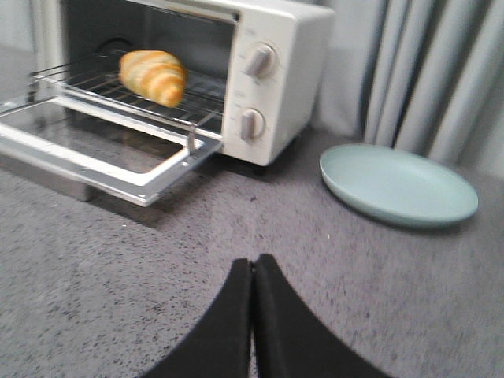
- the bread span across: 9 cm
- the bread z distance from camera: 48 cm
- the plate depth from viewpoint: 53 cm
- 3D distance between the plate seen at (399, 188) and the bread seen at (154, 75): 35 cm
